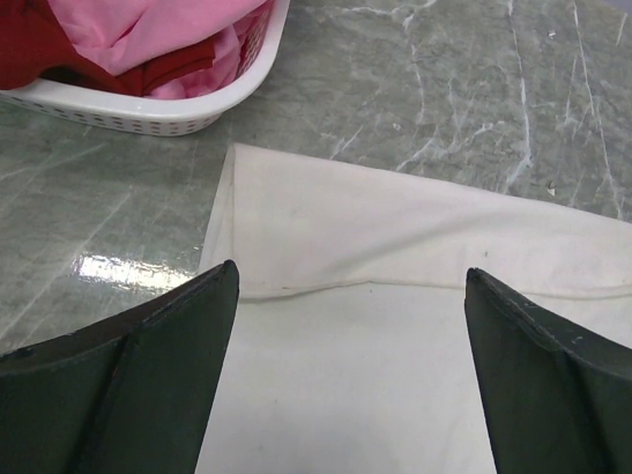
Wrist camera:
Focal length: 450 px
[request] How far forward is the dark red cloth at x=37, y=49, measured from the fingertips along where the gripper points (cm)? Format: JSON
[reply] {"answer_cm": 11.9}
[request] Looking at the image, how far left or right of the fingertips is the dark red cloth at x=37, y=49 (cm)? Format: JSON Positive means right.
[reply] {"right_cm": -15.6}
